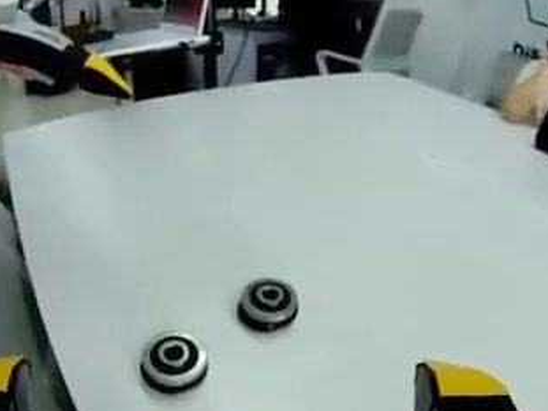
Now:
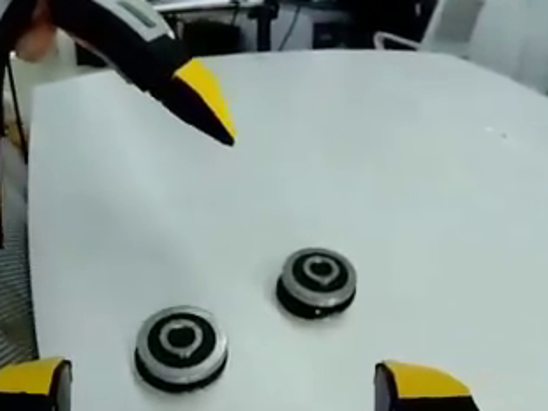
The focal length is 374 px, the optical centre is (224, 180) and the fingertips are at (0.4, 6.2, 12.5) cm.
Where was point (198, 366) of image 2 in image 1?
[188, 373]
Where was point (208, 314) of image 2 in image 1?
[190, 335]
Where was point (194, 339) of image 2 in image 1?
[183, 354]
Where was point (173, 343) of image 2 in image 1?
[168, 357]
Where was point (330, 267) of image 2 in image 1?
[277, 292]
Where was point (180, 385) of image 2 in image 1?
[176, 387]
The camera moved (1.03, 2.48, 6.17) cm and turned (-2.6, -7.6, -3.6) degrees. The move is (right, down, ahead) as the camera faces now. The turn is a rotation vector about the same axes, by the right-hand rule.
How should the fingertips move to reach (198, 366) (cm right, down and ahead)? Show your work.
Same point in image 1: (188, 373)
Lens distortion: too large to triangulate
Depth by eye ≈ 14.7 cm
Right of the camera ≈ -1.1 cm
Down from the camera ≈ 8.0 cm
Offset = (right, down, depth) - fingertips = (-1.1, 8.0, 14.7) - (0.4, 6.2, 12.5) = (-1.5, 1.8, 2.2) cm
Between the fingers? no
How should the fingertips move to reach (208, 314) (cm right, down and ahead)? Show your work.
Same point in image 1: (190, 335)
Lens distortion: too large to triangulate
Depth by eye ≈ 17.3 cm
Right of the camera ≈ -0.7 cm
Down from the camera ≈ 6.5 cm
Offset = (right, down, depth) - fingertips = (-0.7, 6.5, 17.3) - (0.4, 6.2, 12.5) = (-1.1, 0.3, 4.8) cm
Between the fingers? no
